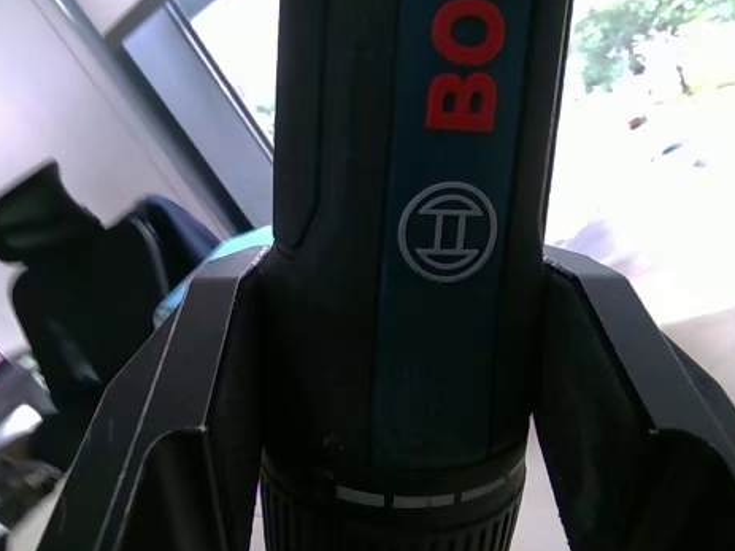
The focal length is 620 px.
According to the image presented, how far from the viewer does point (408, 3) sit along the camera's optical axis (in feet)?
0.201

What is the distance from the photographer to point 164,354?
0.219 ft

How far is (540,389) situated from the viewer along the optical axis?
0.084m

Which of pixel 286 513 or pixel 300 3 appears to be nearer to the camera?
pixel 300 3

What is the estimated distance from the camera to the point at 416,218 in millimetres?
68

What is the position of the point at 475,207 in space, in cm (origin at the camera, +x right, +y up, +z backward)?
(1.2, 0.8, -6.9)

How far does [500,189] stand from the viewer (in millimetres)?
69

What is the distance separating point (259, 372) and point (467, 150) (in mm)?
38

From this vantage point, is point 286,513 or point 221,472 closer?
point 221,472

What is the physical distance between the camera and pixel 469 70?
0.064m

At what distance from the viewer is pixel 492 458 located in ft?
0.268

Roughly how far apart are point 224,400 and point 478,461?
0.116 feet

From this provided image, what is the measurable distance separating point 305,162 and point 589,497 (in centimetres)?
5.0

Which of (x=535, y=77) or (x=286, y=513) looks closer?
(x=535, y=77)

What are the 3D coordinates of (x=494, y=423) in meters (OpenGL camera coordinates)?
(0.016, -0.018, -0.080)

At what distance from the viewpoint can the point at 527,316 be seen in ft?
0.252

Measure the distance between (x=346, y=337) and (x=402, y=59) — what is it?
3.2 cm

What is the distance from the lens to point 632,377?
2.52 inches

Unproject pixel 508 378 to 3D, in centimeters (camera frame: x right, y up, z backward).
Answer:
(1.7, -1.3, -7.8)
